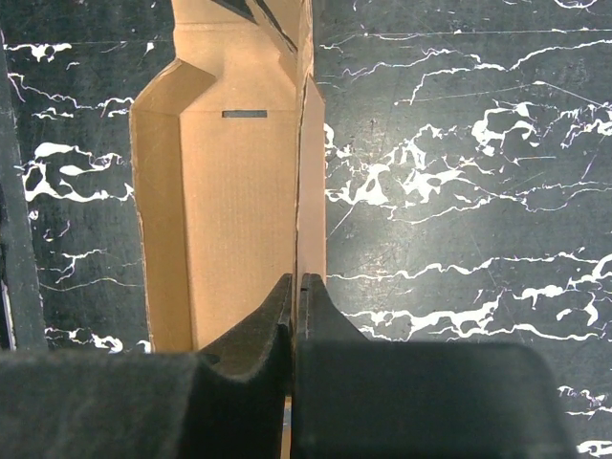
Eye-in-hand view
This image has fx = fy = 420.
The spot at pixel (x=559, y=28) closer than 520mm to the lens? (yes/no)
Answer:
yes
What depth would a depth sensor at the camera report for the spot at pixel (x=88, y=274)? No need to be exact.
Answer:
300mm
Checking: how far is the spot at pixel (x=285, y=160) from my camera right now? No need to be exact.
Answer:
272mm
